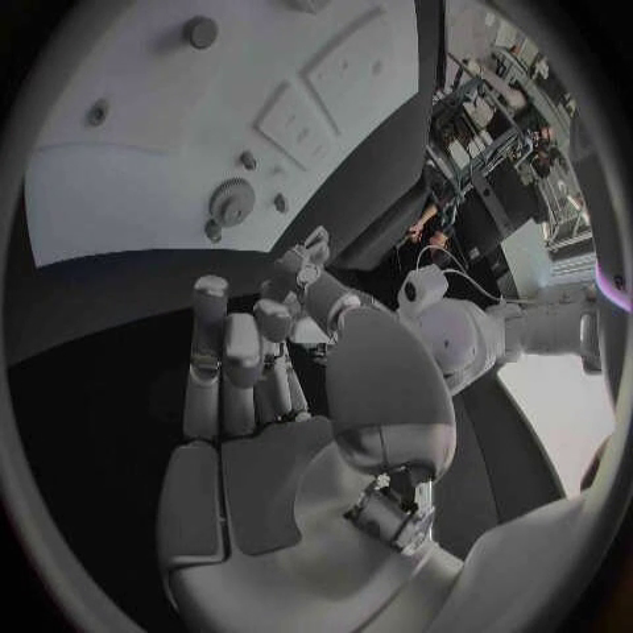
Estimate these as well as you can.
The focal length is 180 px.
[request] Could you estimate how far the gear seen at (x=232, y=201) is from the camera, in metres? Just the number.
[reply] 0.184
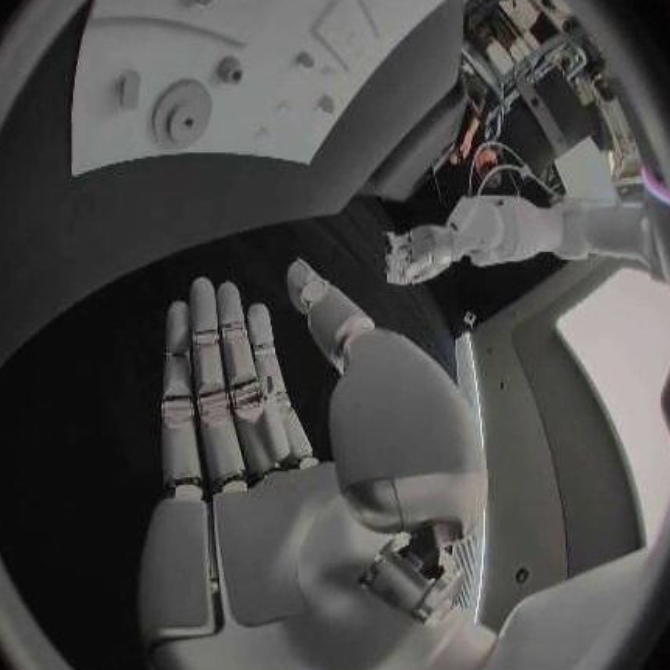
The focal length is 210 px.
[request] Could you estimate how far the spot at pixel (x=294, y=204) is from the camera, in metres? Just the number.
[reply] 0.491
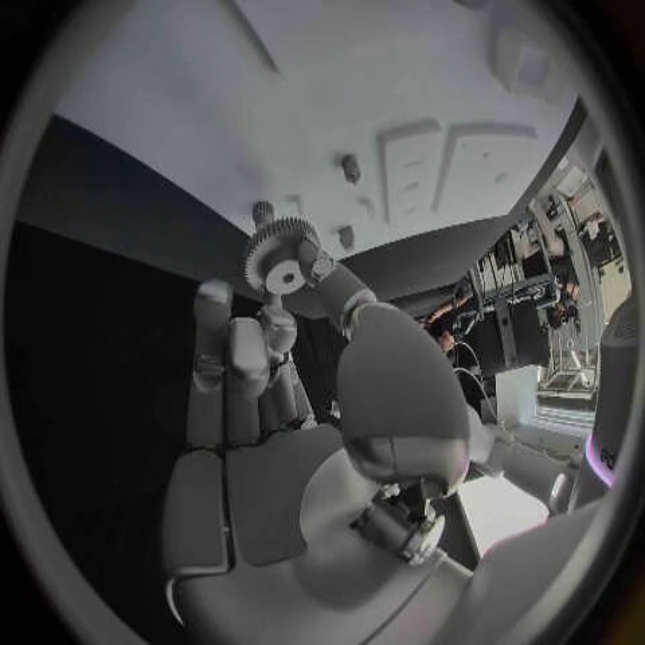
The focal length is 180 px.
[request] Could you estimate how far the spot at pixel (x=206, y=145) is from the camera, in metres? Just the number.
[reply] 0.090
